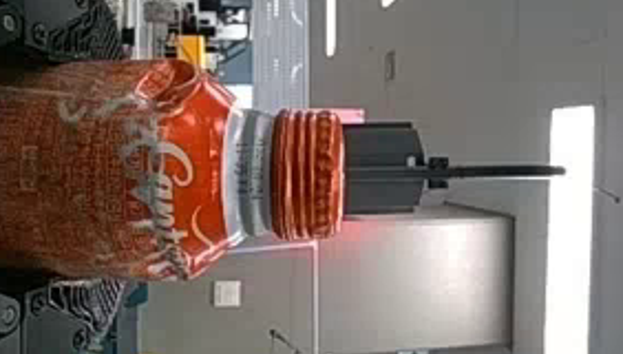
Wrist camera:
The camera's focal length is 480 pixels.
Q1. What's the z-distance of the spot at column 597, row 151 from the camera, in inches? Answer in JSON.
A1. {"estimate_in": 81.2}

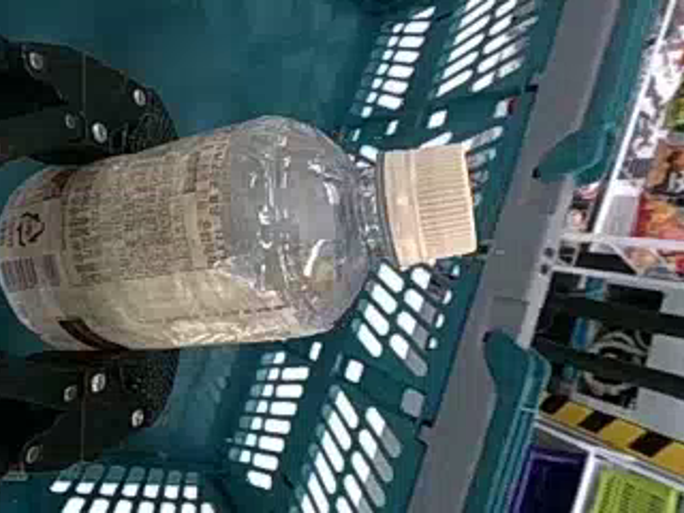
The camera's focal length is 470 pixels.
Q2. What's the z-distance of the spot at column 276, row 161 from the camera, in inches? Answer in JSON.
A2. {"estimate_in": 5.1}

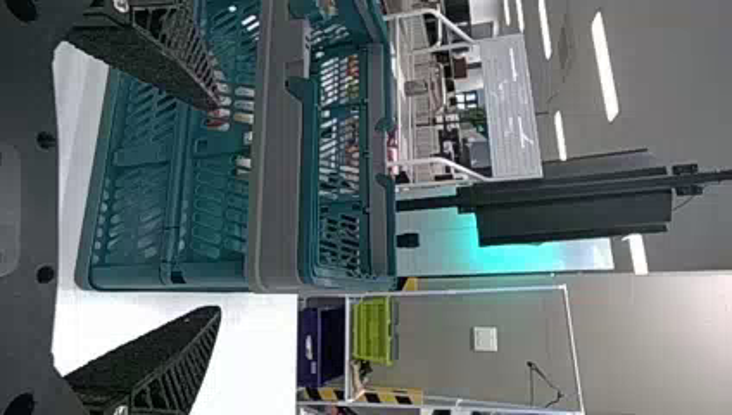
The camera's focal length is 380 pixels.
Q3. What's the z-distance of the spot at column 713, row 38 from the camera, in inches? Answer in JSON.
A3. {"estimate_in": 101.7}

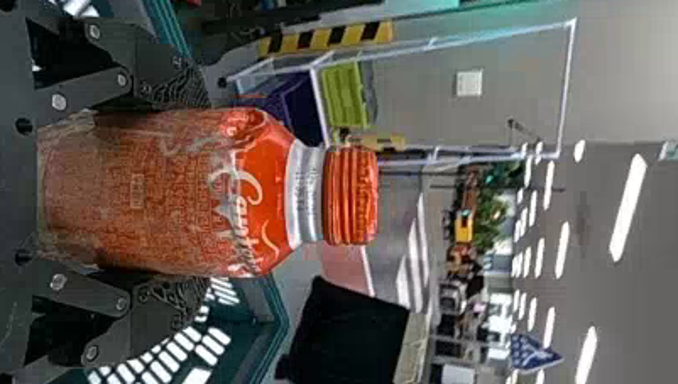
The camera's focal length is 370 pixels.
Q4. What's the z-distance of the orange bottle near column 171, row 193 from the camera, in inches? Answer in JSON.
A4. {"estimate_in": 5.0}

